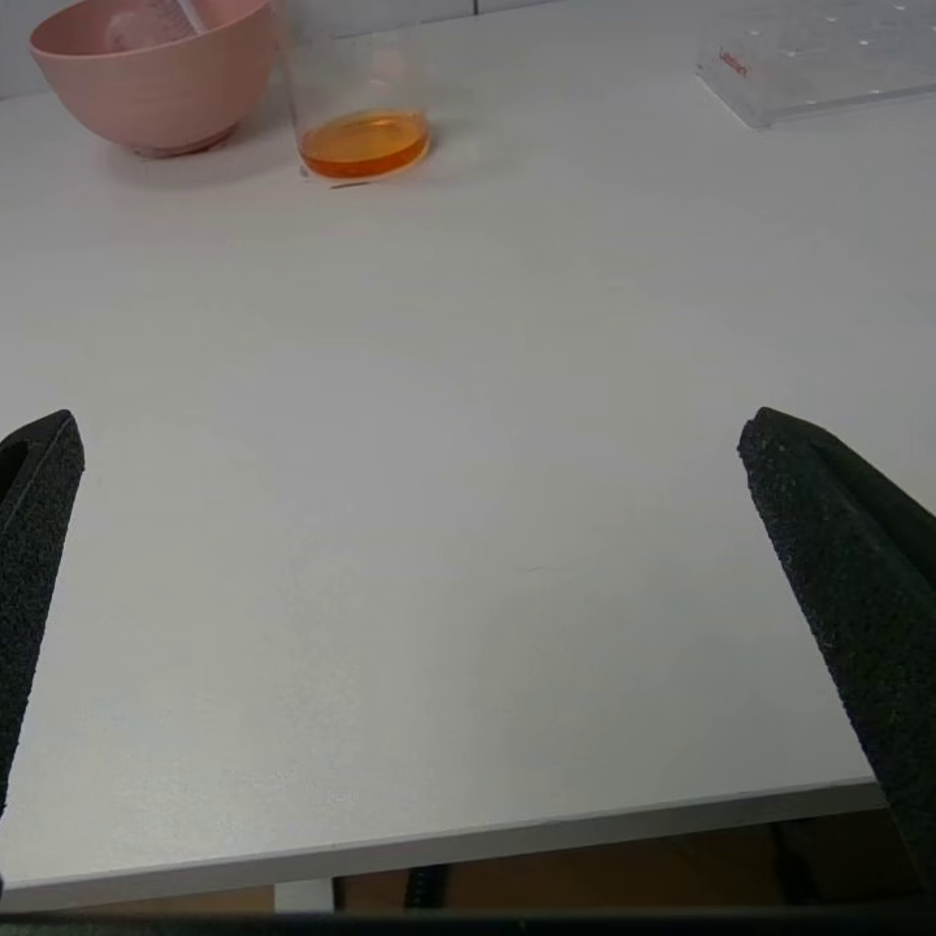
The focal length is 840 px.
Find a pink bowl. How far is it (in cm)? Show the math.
Pixel: (165, 99)
Edges: (46, 78), (268, 78)
Size in the image = 268 − 46 = 222 px
True size ≈ 12.5 cm
Depth = focal length × true size ÷ size in the image = 840 × 12.5 ÷ 222 = 47.3 cm
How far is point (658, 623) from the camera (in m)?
0.24
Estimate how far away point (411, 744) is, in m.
0.23
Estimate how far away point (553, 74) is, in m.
0.50
